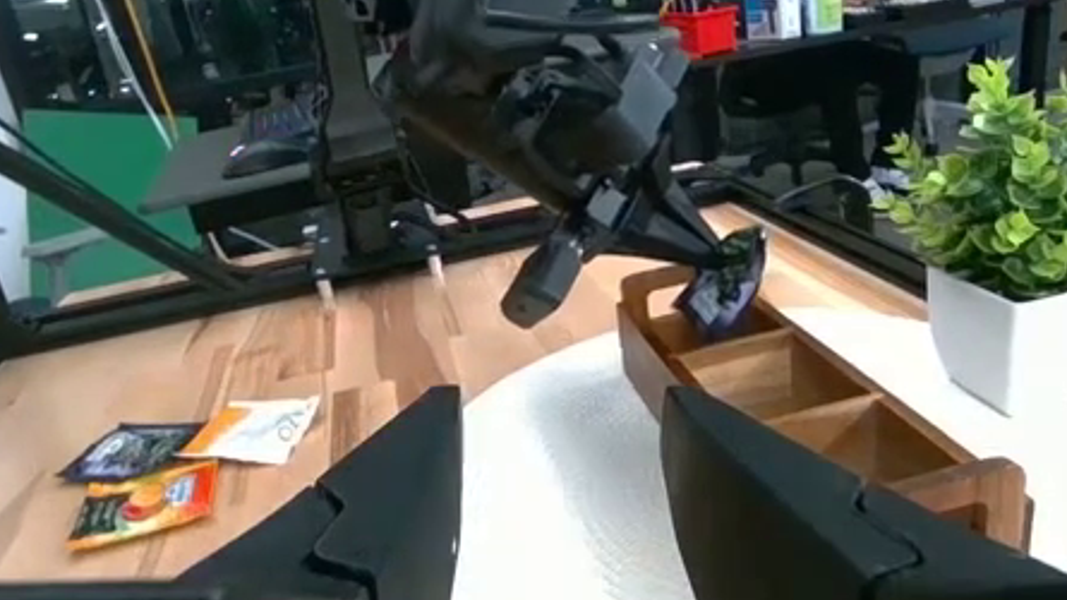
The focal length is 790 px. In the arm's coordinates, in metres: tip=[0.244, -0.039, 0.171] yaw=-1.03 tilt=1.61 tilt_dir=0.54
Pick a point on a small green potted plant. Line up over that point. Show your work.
Small green potted plant: pixel (1032, 212)
Going straight down, the gripper lands: below the image
Error right in the image ~ 0.218 m
Error up in the image ~ 0.249 m
Image right, in the arm's axes = (cos(yaw), sin(yaw)) = (cos(-1.03), sin(-1.03)) = (0.515, -0.857)
Image up, in the arm's axes = (-sin(yaw), cos(yaw)) = (0.857, 0.515)
Move = error right * image right + error up * image up = 0.218 * (0.515, -0.857) + 0.249 * (0.857, 0.515) = (0.326, -0.059) m
New position = tip + move = (0.244, -0.039) + (0.326, -0.059) = (0.570, -0.098) m
Length of the move = sqrt(0.326**2 + (-0.059)**2) = 0.331 m
Lined up before the move (within 0.02 m)? 0.331 >= 0.02, so no
